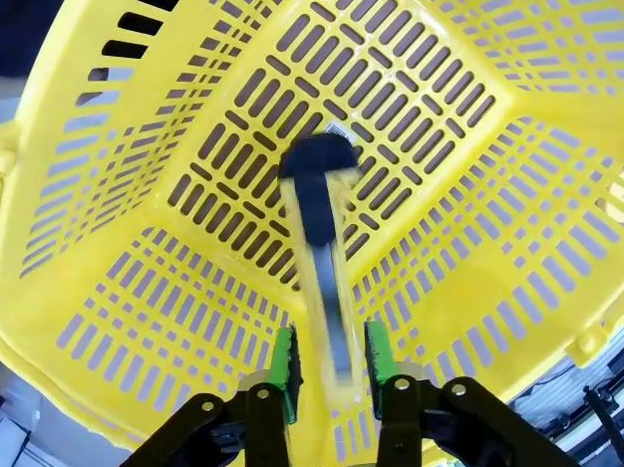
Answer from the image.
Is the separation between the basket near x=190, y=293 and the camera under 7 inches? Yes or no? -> no
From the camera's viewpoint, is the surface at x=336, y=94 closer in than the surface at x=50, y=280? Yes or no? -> no
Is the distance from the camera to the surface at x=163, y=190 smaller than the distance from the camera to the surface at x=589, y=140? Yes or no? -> no
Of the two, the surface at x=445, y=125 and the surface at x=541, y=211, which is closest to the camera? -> surface at x=541, y=211
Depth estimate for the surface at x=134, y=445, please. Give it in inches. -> 7
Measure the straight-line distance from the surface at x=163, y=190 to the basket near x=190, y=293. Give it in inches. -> 4
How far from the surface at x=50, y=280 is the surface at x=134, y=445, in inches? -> 4
